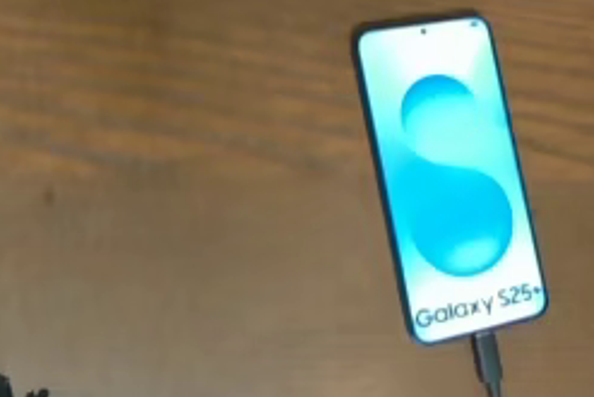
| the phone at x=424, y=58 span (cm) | 15.8 |
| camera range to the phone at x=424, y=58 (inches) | 15.5 |
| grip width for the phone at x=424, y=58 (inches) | 2.9 |
